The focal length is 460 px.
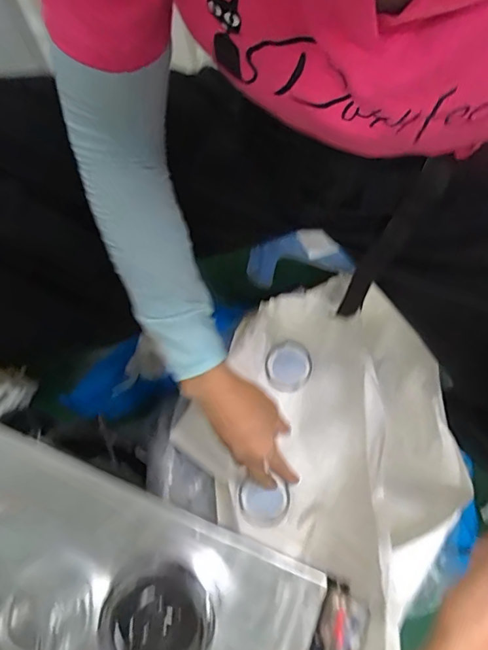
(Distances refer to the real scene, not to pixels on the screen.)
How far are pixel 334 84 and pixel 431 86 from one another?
0.05 m

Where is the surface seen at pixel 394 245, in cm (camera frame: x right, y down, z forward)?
(13.7, -7.2, 42.1)

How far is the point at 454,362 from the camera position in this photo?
0.47 meters

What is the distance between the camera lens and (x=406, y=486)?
1.756ft

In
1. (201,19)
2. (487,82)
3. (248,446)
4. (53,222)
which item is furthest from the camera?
(53,222)

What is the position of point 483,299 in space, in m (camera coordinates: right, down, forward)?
(0.233, -0.024, 0.451)

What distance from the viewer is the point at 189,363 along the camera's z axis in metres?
0.39

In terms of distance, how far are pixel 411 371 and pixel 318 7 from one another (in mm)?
435

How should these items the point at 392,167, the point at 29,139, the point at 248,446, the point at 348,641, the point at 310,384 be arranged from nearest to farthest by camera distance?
the point at 348,641
the point at 392,167
the point at 248,446
the point at 29,139
the point at 310,384

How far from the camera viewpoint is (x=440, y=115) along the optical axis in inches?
9.97

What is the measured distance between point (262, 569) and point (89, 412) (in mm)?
365

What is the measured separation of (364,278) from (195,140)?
217 millimetres

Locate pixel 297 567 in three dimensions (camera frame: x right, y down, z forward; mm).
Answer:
(38, 172, 328)

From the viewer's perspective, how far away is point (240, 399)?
416 mm

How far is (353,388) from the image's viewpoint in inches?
24.14

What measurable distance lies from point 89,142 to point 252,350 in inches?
13.23

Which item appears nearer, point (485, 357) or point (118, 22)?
point (118, 22)

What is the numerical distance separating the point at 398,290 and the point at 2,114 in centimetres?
44.7

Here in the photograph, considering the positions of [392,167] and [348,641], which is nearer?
[348,641]

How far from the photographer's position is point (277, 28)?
237mm

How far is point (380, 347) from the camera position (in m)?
0.61

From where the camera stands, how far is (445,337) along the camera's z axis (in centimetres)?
48.0

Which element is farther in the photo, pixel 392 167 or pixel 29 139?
pixel 29 139
